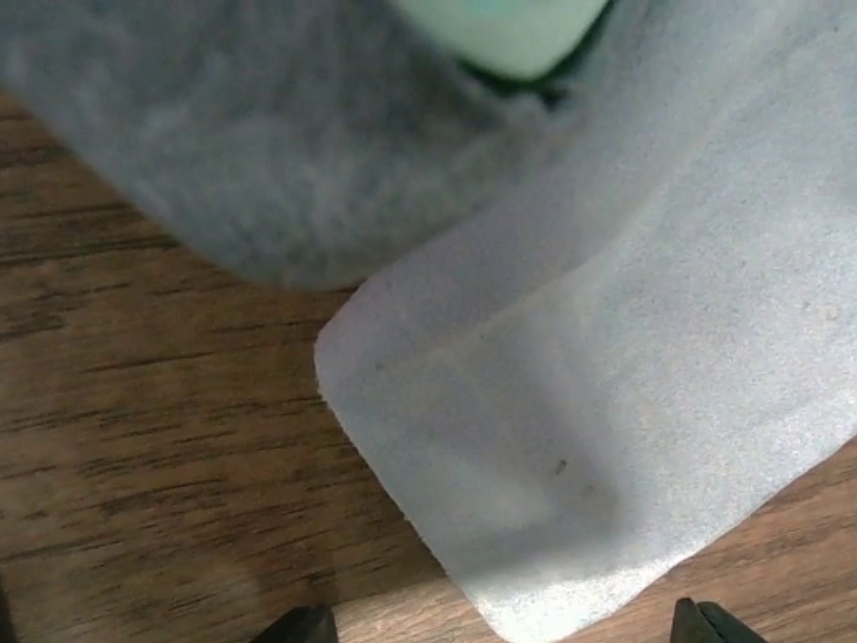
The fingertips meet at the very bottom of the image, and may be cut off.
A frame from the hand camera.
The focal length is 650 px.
| required lateral move for the cloth at (592, 374) | right |
| Vertical fingertip aim correction toward the cloth at (592, 374) (wrist cam) | up |
